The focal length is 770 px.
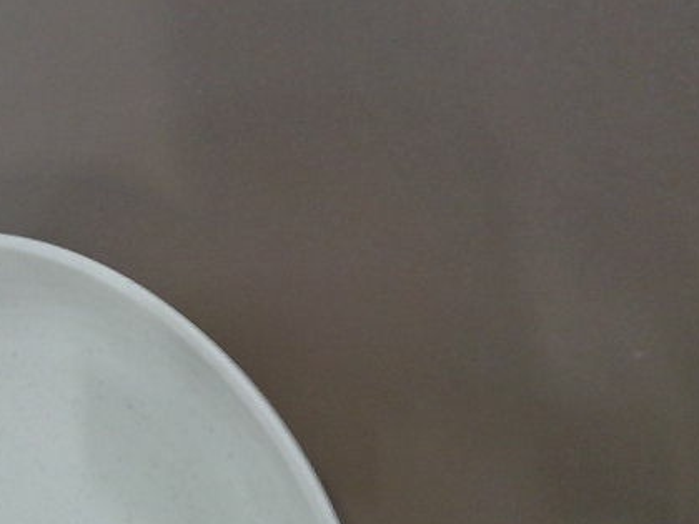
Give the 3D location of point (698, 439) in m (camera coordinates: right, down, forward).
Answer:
(0.078, 0.040, 0.175)

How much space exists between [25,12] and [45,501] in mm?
140

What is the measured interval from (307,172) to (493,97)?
0.050 metres

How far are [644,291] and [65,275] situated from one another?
13.5 cm

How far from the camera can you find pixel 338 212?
0.197 metres

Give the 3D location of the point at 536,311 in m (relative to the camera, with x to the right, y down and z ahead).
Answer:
(0.044, 0.012, 0.183)

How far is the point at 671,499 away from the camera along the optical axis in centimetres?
17.7

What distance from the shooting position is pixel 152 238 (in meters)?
0.215

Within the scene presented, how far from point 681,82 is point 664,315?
0.167 feet

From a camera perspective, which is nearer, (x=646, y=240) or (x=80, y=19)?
(x=646, y=240)

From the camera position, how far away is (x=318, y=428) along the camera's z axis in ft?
0.665

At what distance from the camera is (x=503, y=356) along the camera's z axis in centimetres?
18.6

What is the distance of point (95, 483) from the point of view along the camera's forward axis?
194 millimetres

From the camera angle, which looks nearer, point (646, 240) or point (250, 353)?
point (646, 240)

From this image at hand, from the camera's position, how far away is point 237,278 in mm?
208

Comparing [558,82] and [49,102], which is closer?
[558,82]

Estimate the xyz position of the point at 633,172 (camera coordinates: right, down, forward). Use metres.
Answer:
(0.063, -0.020, 0.176)

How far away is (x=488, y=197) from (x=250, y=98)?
0.221 feet

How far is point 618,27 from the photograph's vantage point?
0.576 feet

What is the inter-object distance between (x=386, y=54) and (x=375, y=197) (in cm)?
3.5

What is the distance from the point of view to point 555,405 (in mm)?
183
